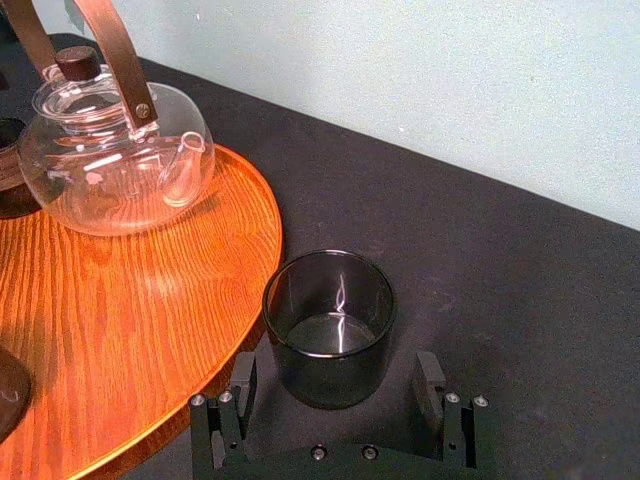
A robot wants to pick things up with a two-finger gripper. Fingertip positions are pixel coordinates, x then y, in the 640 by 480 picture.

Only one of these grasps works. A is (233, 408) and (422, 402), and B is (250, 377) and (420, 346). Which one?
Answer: B

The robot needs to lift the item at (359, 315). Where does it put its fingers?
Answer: [[250, 334], [410, 327]]

